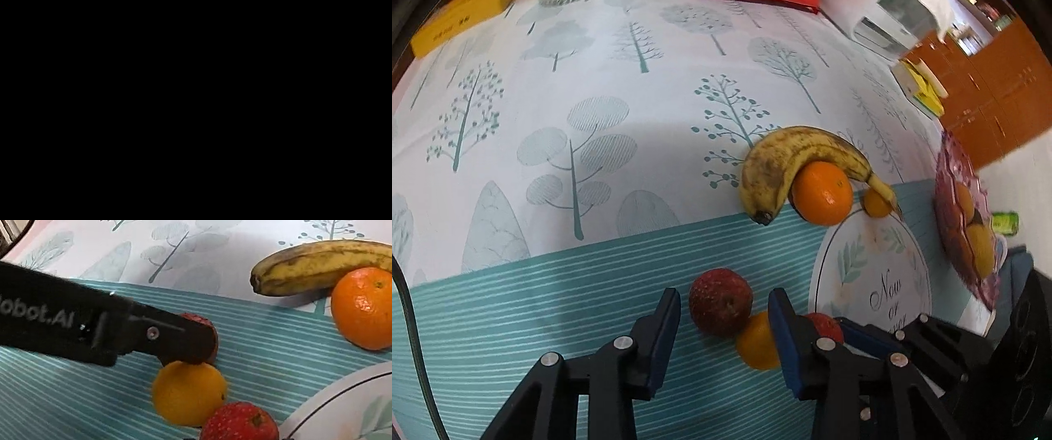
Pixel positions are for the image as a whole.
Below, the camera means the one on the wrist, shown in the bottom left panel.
Side to side, the width of the small orange at (x=189, y=394) is about 37 mm.
